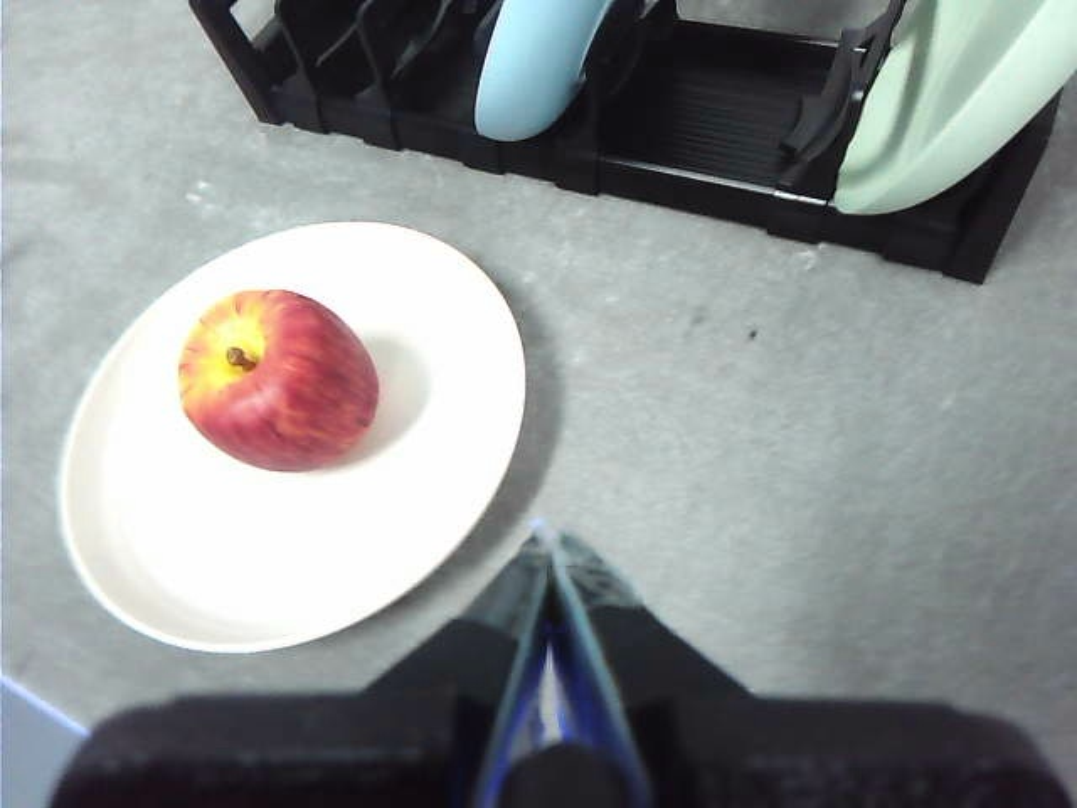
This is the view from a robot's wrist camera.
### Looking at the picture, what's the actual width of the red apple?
77 mm

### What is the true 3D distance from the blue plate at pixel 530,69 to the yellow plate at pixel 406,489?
174 mm

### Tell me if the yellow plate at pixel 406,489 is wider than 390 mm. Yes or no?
no

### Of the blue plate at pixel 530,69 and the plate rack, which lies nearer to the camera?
the blue plate

